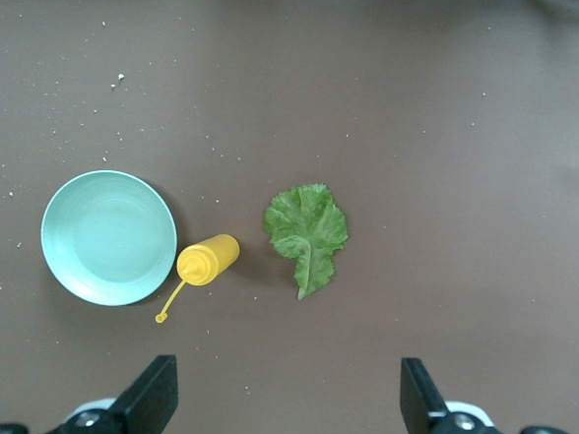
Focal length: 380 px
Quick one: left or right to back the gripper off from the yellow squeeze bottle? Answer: right
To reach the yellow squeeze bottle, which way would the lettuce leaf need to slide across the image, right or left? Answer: left
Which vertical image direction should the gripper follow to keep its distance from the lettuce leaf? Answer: down
